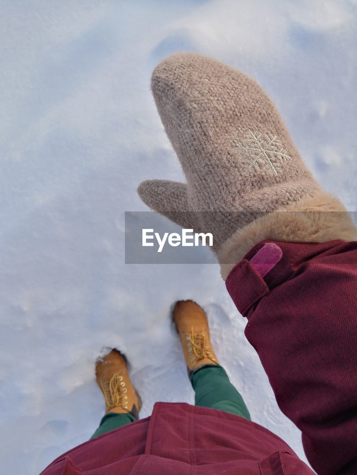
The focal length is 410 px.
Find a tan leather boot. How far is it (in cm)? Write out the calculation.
Position in the image: (193, 334)
Edge pixels: (183, 300), (202, 366)
Size in the image = √((202 − 183)² + (366 − 300)²) = 69 px
Actual size ≈ 21.0 cm
Depth = focal length × actual size ÷ size in the image = 410 × 21.0 ÷ 69 = 124.8 cm
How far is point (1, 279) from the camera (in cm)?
109.3
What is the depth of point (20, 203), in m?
1.096
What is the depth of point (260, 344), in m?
0.746
